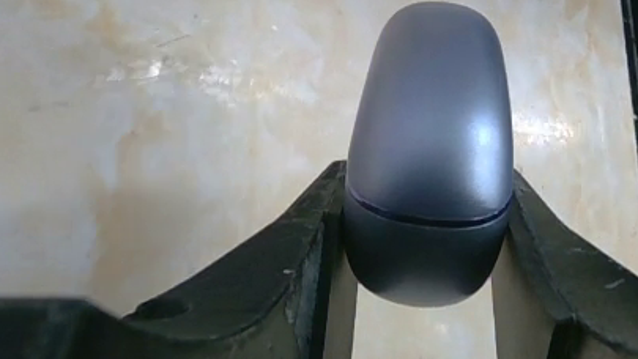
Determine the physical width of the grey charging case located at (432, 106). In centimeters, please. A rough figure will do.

3 cm

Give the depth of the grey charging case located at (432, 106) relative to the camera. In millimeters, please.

114 mm

